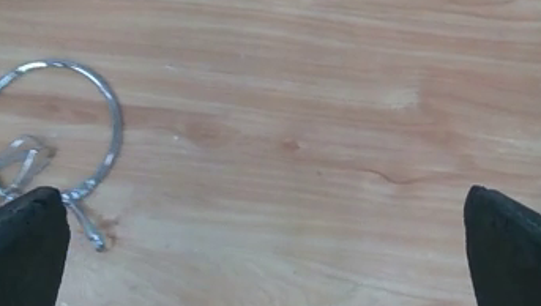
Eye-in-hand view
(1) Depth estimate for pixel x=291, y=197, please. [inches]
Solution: About 14 inches from the camera.
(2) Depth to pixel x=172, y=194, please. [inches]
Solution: Somewhere near 15 inches.
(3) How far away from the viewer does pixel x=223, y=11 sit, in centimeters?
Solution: Depth: 39 centimeters.
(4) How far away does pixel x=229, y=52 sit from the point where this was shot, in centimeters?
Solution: Approximately 38 centimeters.
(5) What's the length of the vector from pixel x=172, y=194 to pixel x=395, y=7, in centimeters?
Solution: Close to 16 centimeters.
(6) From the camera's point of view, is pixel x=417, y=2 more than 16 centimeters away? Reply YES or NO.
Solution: YES
